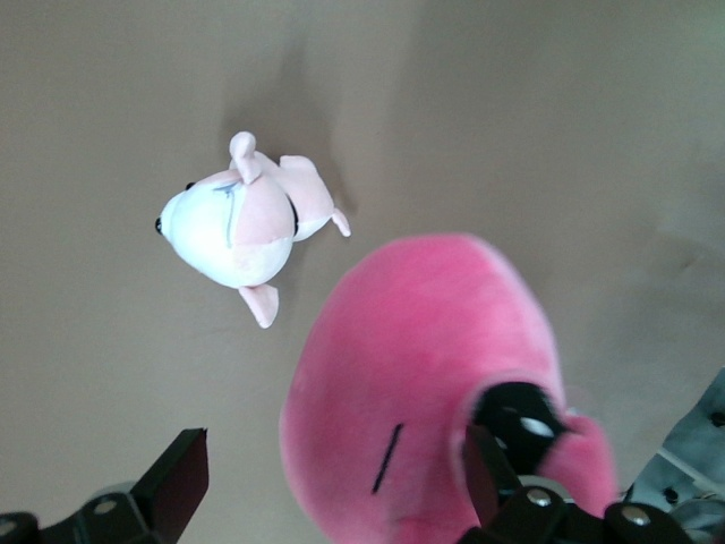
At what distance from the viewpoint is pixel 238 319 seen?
0.575 meters

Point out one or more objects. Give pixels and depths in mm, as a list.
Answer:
- toy [419, 374]: 159 mm

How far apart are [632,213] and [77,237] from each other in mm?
688

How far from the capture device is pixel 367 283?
0.179m

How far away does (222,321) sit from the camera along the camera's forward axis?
1.884ft

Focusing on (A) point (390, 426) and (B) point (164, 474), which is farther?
(A) point (390, 426)

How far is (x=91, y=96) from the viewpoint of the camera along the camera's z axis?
0.451 metres

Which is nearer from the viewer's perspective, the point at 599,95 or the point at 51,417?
the point at 599,95

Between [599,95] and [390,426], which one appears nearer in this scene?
[390,426]

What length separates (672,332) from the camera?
652 millimetres

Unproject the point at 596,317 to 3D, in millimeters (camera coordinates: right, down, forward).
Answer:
(333, 64, 628)

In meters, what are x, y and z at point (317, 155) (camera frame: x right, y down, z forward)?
(-0.054, -0.134, 0.498)

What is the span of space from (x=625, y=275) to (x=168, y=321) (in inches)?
24.44

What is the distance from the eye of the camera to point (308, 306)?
0.576m

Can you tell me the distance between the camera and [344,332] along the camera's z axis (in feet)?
0.563

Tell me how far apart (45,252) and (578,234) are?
2.163ft

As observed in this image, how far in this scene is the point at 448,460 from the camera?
15.1 centimetres
